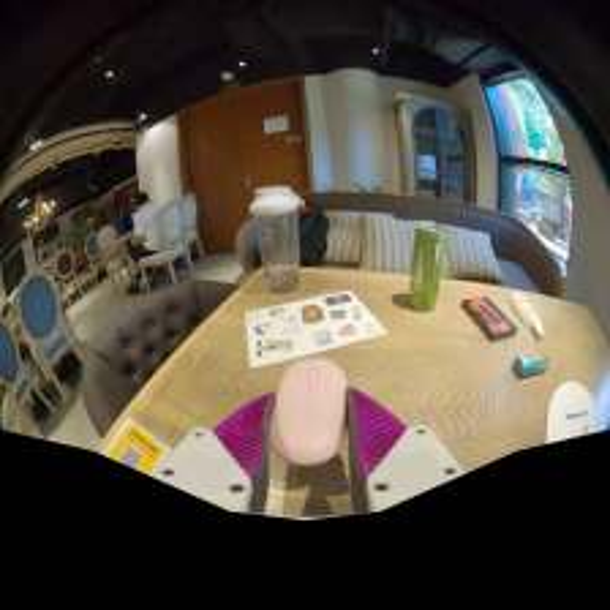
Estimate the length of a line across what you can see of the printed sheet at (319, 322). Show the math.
Real size ≈ 21.4 cm
Edges: (249, 340), (367, 311)
Size in pixels = √((367 - 249)² + (340 - 311)²) = 122 px
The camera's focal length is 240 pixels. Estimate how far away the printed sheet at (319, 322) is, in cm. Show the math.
Distance = focal length × real size / size in pixels = 240 × 21.4 / 122 = 42.1 cm
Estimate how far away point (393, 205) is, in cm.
130.0
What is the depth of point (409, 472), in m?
0.065
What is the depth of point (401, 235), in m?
1.105
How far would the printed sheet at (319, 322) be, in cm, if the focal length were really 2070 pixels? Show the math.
Distance = focal length × real size / size in pixels = 2070 × 21.4 / 122 = 363.1 cm
